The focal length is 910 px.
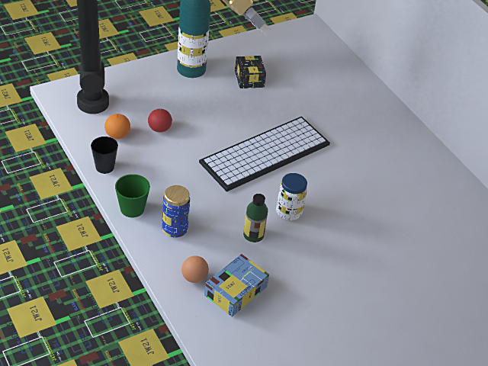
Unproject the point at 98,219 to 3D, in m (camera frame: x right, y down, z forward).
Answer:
(-0.565, 0.144, 3.557)

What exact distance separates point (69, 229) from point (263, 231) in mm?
1413

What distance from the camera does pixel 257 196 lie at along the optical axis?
2231 millimetres

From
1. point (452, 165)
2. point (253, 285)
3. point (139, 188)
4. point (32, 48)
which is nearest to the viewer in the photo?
point (253, 285)

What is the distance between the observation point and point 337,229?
236.3cm

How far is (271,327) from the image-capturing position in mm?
2124

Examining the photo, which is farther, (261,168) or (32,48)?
(32,48)

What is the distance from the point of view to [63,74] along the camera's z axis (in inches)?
163.71

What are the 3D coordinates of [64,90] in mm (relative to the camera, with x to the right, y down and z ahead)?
(-520, -268, 2649)

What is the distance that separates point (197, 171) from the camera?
2.465 metres

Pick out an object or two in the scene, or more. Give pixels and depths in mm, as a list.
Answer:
- jar [175,211]: 2216 mm
- keyboard [263,153]: 2513 mm

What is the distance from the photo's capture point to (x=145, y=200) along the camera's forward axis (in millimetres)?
2297

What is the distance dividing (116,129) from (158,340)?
0.993 metres

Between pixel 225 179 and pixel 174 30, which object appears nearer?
pixel 225 179

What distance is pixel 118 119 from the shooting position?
2486mm

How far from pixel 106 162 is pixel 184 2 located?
0.532 m

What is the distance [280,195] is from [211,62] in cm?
65.4

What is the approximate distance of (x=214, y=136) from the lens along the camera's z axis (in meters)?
2.570
